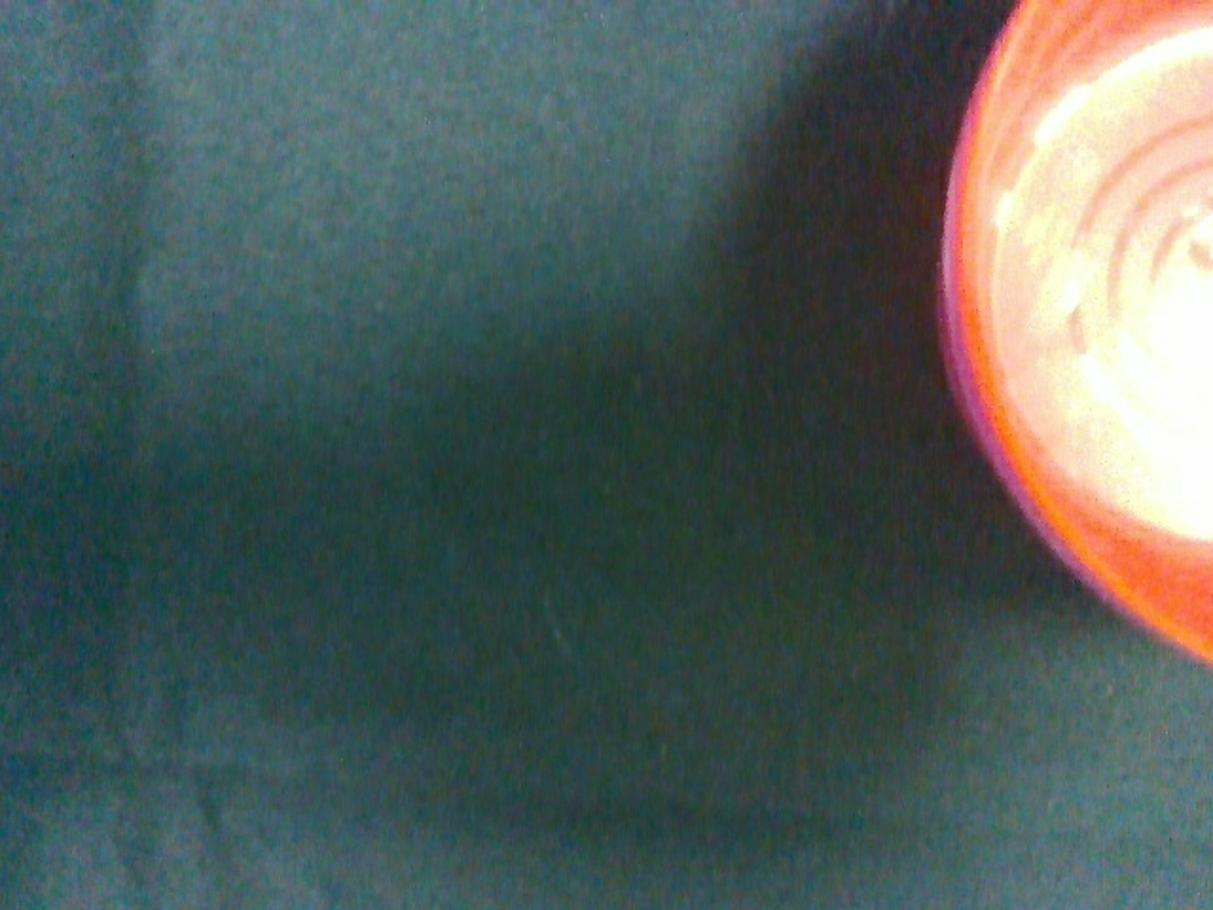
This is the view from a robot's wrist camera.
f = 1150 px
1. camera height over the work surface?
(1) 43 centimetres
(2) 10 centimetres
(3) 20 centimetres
(3) 20 centimetres
